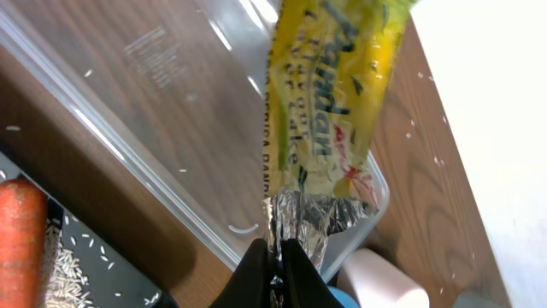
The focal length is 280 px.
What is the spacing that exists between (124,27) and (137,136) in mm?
83

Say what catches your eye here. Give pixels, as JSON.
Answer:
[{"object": "clear tub", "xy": [161, 111]}, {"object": "green-yellow wrapper", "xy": [333, 94]}]

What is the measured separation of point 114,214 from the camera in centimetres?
22.2

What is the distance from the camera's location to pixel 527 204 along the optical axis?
40.9 cm

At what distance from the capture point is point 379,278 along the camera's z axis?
0.31m

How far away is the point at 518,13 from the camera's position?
27.3 cm

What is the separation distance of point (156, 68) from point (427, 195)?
401 mm

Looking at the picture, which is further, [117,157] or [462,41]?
[462,41]

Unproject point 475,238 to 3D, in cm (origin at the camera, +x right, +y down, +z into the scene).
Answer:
(36.6, 15.3, 50.2)

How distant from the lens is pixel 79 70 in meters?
0.20

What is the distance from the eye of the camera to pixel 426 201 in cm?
41.7

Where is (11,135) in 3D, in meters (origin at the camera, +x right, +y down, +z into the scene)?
(-0.179, -0.013, 0.186)

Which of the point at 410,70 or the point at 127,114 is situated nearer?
the point at 127,114

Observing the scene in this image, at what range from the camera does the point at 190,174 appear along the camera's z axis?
24.8cm

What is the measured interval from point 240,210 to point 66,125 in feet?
0.52

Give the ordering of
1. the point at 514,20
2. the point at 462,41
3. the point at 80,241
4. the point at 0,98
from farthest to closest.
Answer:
the point at 462,41
the point at 514,20
the point at 80,241
the point at 0,98

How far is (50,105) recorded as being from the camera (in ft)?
0.64

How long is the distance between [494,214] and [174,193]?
522 mm
